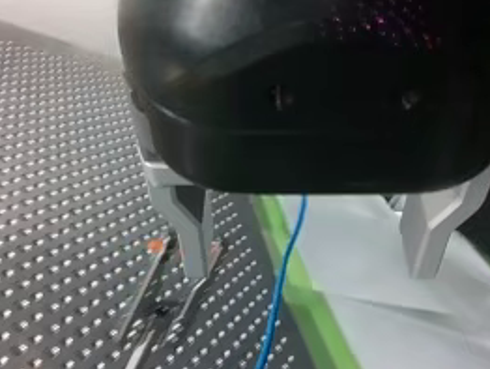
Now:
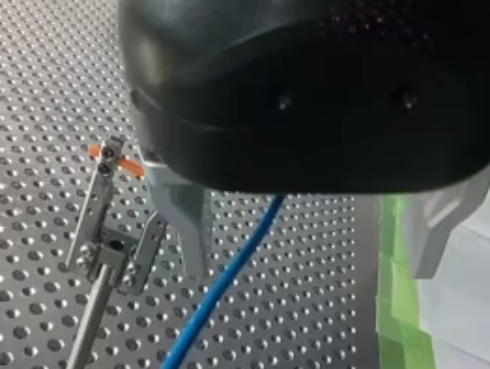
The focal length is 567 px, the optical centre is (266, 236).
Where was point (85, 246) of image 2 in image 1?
[140, 325]
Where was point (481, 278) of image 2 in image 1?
[335, 229]
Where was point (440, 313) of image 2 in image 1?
[321, 271]
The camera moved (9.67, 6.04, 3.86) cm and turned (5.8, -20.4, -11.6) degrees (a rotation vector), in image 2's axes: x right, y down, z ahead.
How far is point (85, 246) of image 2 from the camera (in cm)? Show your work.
Same point in image 1: (140, 325)
Lens distortion: small
With the camera's turn undone = (140, 325) rotated by (-5.8, 20.4, 11.6) degrees = (321, 376)
Disparity in x = 321 − 85 = 236 px
Pixels from centre = 321 − 266 = 55 px
Depth = (focal length × move right − pixels from centre × move ahead) ÷ disparity = (567 × 9.67 − 55 × 3.86) ÷ 236 = (5482.89 − 212.3) ÷ 236 = 5270.59 ÷ 236 = 22.3 cm
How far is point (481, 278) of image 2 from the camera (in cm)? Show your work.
Same point in image 1: (335, 229)
Lens distortion: small
With the camera's turn undone = (335, 229) rotated by (-5.8, 20.4, 11.6) degrees = (553, 327)
Disparity in x = 553 − 481 = 72 px
Pixels from centre = 553 − 266 = 287 px
Depth = (focal length × move right − pixels from centre × move ahead) ÷ disparity = (567 × 9.67 − 287 × 3.86) ÷ 72 = (5482.89 − 1107.82) ÷ 72 = 4375.07 ÷ 72 = 60.8 cm
